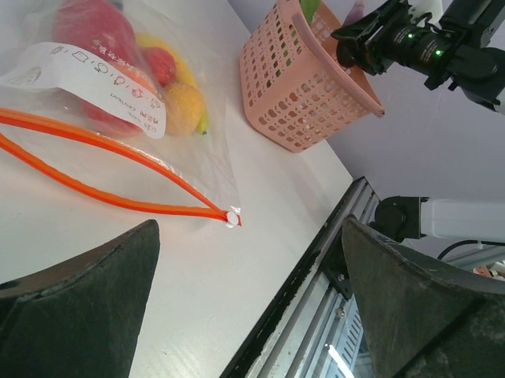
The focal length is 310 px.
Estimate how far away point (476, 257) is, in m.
0.66
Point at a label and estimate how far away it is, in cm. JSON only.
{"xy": [50, 64], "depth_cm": 22.6}
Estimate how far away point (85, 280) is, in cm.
8.4
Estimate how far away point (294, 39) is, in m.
0.45
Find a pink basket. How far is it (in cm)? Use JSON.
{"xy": [301, 98], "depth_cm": 46.1}
